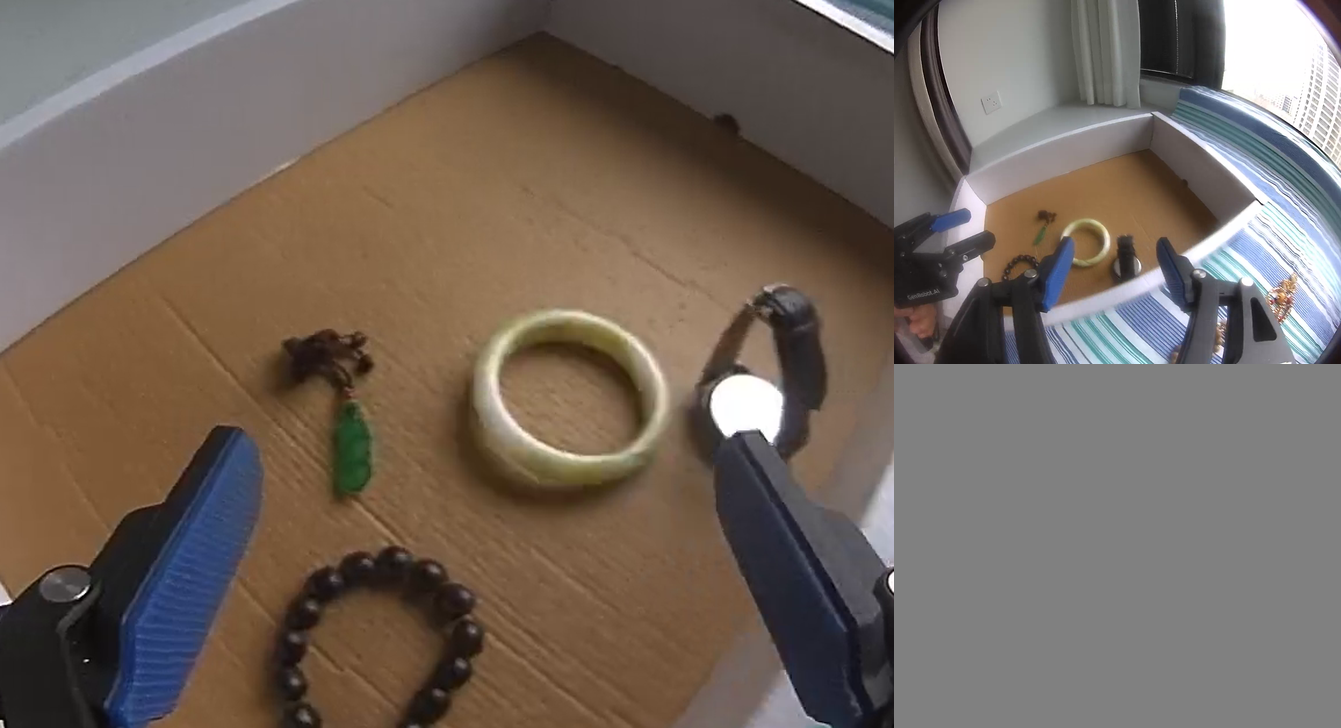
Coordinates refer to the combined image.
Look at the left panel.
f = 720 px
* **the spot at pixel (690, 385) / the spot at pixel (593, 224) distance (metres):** 0.10
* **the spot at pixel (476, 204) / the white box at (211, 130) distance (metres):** 0.13
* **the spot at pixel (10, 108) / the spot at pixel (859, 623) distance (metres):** 0.49
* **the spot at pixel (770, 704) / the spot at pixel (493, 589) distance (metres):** 0.12
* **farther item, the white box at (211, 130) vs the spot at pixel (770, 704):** white box at (211, 130)
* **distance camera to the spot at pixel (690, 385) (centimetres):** 29
